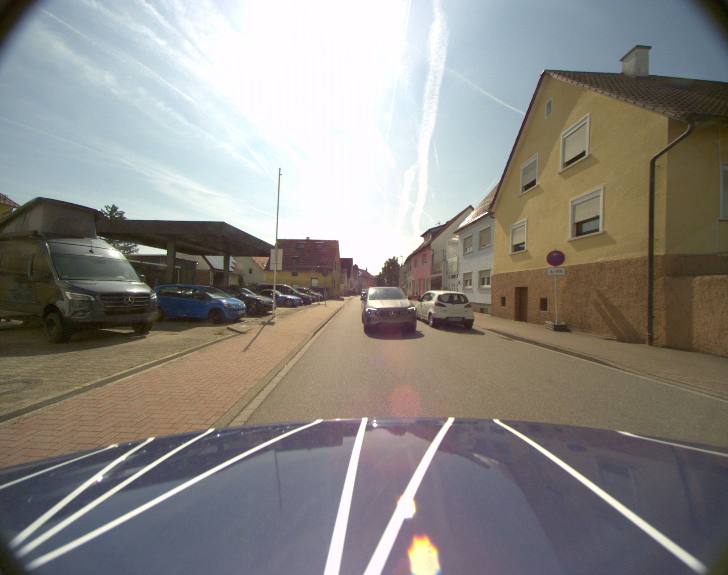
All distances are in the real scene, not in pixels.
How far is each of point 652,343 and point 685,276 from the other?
183cm

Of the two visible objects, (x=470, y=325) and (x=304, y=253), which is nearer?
(x=470, y=325)

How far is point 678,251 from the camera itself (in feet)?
20.8

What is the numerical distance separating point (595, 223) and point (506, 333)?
15.6 feet

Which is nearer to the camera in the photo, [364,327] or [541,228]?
[364,327]

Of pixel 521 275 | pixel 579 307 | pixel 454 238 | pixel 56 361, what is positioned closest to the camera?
pixel 56 361

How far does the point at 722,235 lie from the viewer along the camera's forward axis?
6386 mm

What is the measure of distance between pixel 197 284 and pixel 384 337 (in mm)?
32023

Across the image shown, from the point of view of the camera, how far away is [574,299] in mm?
9042

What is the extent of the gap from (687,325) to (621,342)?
1.64 metres

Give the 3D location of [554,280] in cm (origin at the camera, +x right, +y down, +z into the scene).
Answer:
(682, -38, 923)

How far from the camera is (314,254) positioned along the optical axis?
1504 inches

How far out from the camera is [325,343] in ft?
26.0

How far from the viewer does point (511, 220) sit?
12983mm

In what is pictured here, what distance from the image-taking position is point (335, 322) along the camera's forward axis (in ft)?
41.6

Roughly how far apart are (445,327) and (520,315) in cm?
620

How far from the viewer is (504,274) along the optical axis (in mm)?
13451

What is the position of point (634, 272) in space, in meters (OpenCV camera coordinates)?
(7.46, -0.50, 7.08)

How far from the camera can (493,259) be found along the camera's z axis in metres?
15.2

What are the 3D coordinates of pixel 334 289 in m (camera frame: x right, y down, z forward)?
(-4.53, -0.19, 36.77)

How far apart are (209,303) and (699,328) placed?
13.7 metres

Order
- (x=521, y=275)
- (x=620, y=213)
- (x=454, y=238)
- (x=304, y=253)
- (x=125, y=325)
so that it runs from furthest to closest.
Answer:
(x=304, y=253), (x=454, y=238), (x=521, y=275), (x=620, y=213), (x=125, y=325)
